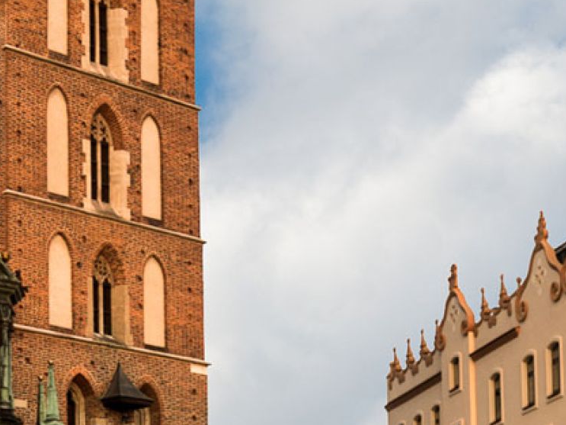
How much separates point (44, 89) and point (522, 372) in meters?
13.5

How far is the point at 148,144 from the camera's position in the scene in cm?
5331

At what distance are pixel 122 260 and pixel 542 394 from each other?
10.5m

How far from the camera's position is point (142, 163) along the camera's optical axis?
53.0m

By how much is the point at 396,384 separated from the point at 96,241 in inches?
649

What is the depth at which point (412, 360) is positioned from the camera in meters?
63.6

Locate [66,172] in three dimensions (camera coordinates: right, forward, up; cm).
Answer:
(-500, 5100, 93)

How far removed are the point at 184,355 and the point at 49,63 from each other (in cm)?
765

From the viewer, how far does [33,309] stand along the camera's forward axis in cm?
4915

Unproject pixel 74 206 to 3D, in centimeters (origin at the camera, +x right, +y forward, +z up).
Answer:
(-481, 5080, 14)

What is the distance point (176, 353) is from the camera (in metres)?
52.3

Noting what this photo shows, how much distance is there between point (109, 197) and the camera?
5213 centimetres

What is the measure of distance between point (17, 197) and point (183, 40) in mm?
7570

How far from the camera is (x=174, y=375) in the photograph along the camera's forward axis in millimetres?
52211

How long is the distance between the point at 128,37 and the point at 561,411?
13722 millimetres

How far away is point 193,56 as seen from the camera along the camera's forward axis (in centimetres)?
5524

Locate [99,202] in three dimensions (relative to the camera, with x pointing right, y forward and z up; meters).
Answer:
(-4.31, 51.79, 0.23)

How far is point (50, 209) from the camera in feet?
165
